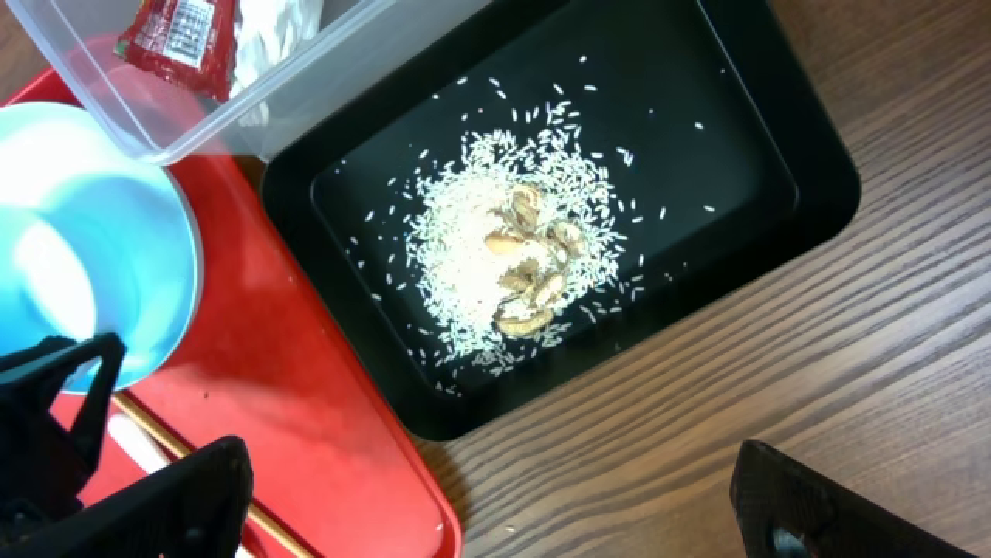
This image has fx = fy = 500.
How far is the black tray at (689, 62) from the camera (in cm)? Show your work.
Actual size: about 27.2 cm
Edges: (326, 303), (788, 51)
Size in the image = sqrt((788 - 326)^2 + (303 - 51)^2) = 526 px
Distance from the camera = focal length * actual size / size in the image = 500 * 27.2 / 526 = 25.9 cm
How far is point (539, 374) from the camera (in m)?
0.30
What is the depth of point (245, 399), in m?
0.34
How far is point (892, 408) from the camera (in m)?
0.29
